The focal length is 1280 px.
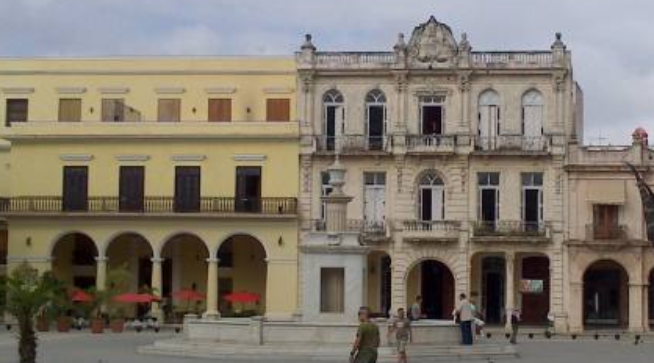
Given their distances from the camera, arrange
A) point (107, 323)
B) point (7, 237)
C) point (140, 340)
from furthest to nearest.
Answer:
point (7, 237) → point (107, 323) → point (140, 340)

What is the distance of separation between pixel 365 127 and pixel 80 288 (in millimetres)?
15617

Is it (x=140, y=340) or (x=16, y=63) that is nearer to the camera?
(x=140, y=340)

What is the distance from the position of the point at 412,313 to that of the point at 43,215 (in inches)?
839

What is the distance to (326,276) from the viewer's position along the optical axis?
117 ft

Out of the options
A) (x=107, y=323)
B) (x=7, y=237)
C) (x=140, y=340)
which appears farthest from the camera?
(x=7, y=237)

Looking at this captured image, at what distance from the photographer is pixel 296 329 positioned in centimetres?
3302

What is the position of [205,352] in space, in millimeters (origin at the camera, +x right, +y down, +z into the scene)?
(-3133, 4467, 33907)

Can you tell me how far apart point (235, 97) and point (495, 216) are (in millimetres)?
13944

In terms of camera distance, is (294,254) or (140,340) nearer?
(140,340)

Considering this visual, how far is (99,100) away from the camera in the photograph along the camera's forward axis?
6413 cm

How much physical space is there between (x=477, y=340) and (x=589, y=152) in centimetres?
2149

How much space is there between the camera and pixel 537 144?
193 ft

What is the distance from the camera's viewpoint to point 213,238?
6093 centimetres

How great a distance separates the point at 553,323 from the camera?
191 feet

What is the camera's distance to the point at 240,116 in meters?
62.6

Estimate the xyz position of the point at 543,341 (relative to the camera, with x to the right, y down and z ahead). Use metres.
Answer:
(7.97, 5.92, 46.66)

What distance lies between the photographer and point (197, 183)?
61.9 metres

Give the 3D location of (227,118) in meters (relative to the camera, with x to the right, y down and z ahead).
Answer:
(-4.76, -3.07, 62.65)

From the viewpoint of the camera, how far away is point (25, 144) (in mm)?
63373

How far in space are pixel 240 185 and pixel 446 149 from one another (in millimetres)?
10013

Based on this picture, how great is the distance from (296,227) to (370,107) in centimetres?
667

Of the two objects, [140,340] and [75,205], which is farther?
[75,205]
